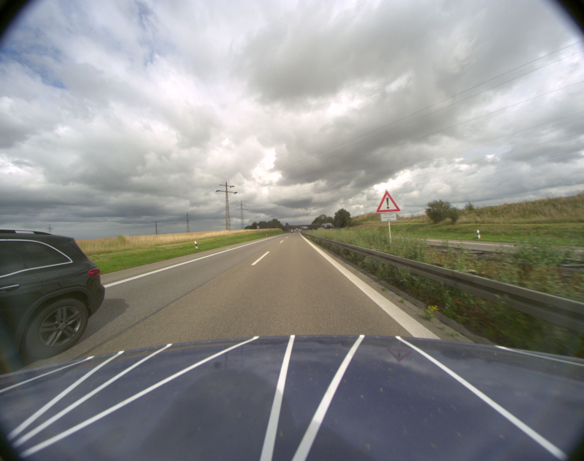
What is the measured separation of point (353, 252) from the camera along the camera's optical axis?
368 inches

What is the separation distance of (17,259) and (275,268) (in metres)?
7.31

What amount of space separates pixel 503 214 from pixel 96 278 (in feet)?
122

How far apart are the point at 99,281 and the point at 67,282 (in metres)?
0.52

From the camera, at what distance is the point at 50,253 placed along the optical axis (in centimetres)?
287

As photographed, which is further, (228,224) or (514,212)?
(228,224)

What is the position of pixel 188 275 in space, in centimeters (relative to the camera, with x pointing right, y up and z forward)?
(-422, -171, 828)

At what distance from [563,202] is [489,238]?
977 cm

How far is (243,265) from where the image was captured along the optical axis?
405 inches

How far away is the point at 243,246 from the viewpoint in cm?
2281

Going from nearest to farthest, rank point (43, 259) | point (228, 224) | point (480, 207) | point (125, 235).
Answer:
point (43, 259), point (125, 235), point (480, 207), point (228, 224)

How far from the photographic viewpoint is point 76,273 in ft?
10.1

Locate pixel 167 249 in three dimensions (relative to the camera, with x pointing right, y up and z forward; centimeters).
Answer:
(-1189, -157, 1941)

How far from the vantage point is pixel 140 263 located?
1173cm

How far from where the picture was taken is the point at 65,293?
285 cm

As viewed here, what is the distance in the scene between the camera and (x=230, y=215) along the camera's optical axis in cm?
5827

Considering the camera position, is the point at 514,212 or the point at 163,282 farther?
the point at 514,212

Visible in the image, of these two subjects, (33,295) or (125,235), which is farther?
(125,235)

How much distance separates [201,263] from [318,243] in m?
12.5

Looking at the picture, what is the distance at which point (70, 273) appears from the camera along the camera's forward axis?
2.91 m

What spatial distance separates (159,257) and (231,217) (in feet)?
149

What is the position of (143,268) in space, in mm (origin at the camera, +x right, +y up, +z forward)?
(-7793, -1846, 10667)

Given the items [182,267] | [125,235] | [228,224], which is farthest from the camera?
[228,224]
